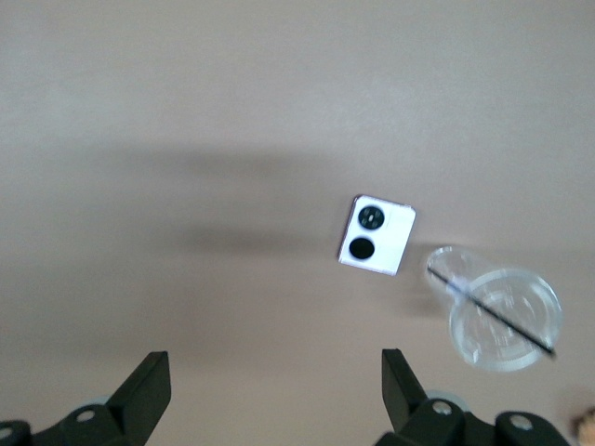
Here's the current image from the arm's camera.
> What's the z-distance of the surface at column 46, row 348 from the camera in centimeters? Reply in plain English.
About 50.5 cm from the camera.
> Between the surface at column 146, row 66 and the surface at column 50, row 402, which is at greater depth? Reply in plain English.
The farther one is the surface at column 50, row 402.
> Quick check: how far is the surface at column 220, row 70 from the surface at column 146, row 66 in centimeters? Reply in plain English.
It's about 8.7 cm.
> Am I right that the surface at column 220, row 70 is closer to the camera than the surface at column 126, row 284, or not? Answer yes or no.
yes
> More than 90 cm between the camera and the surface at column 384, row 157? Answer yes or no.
no
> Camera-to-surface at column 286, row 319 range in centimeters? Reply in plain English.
Its depth is about 47.8 cm.
